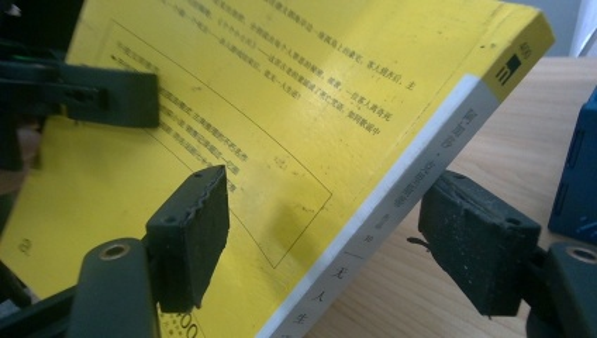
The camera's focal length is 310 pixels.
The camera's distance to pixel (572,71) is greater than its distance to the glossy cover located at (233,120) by 0.233 m.
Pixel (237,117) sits 0.122 m from the camera.
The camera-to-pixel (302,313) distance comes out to 0.108 m.
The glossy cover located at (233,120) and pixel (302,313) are 0.077 m apart.
